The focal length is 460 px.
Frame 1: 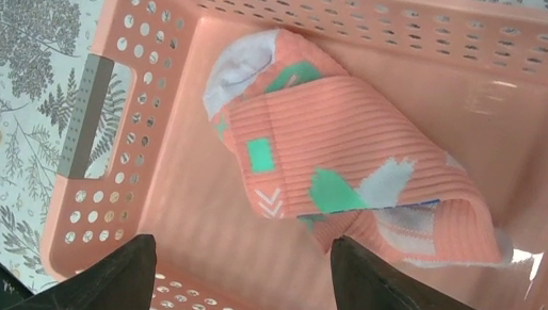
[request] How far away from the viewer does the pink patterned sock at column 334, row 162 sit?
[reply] 27.2 centimetres
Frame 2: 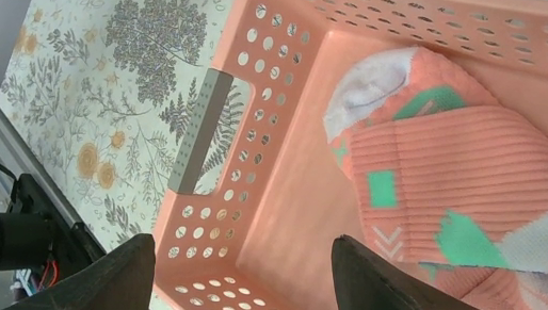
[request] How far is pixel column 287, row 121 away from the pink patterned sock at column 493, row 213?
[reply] 15.6 centimetres
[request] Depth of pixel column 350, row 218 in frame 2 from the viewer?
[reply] 30.3 centimetres
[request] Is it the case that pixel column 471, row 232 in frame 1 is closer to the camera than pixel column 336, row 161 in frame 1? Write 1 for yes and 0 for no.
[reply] 1
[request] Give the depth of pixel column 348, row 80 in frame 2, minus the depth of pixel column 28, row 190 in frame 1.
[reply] -11.7 centimetres
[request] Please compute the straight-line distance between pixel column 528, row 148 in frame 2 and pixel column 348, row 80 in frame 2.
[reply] 11.1 centimetres
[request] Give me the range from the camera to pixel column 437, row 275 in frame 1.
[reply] 27.6 centimetres
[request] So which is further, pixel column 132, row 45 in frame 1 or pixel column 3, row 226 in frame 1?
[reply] pixel column 3, row 226 in frame 1
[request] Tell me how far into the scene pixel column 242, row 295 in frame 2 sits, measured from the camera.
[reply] 31.2 centimetres
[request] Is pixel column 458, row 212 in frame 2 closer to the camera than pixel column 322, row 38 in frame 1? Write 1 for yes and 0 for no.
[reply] 1
